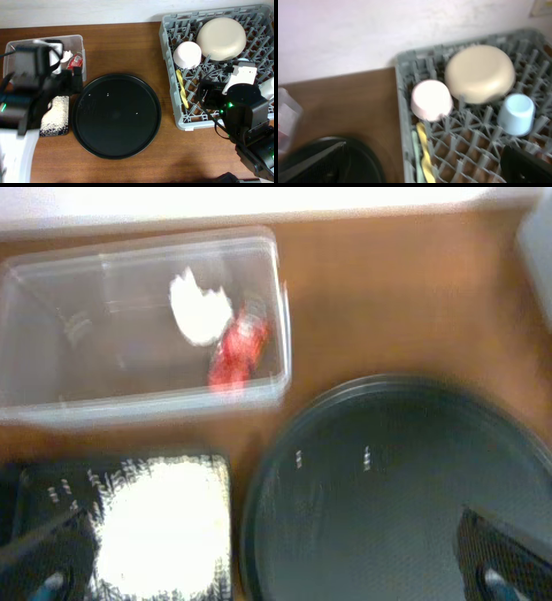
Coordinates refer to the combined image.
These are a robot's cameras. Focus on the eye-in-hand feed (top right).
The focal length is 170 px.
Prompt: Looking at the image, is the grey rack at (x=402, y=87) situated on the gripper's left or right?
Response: Left

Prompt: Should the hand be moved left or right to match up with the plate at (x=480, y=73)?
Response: Right

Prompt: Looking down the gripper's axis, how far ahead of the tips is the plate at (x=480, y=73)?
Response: 35.1 centimetres

